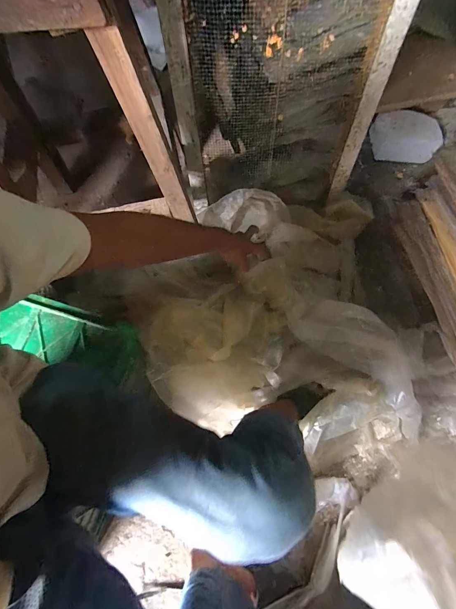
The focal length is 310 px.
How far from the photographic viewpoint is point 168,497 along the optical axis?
0.318m

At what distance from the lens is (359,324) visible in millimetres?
718

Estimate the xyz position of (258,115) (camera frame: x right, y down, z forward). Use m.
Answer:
(0.070, -0.421, 0.695)

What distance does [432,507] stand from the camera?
0.475 metres

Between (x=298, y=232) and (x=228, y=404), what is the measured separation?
0.459m

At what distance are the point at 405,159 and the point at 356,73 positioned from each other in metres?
0.417

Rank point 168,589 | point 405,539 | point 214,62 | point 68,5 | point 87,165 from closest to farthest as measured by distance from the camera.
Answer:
1. point 68,5
2. point 405,539
3. point 214,62
4. point 168,589
5. point 87,165

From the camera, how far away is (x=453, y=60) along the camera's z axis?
102.8cm

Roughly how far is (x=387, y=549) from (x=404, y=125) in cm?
117.2

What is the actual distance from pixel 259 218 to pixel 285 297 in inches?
8.49

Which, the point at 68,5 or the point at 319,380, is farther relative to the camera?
the point at 319,380

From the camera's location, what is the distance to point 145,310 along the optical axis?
2.835 feet

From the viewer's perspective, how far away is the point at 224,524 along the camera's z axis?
30.4 centimetres

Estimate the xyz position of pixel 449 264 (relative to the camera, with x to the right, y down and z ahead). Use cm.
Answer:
(54.5, -9.7, 74.5)

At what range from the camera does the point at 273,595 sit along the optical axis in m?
0.626

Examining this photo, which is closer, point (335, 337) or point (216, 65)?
point (216, 65)

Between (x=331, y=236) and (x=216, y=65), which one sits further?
(x=331, y=236)

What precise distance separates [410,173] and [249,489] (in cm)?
117.1

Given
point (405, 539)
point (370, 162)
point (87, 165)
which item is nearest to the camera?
point (405, 539)

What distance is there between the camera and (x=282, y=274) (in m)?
0.813

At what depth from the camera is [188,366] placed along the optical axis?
29.03 inches

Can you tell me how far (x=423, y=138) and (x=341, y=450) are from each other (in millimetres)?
1021

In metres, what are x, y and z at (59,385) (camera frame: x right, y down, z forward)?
(-0.234, 0.112, 0.429)
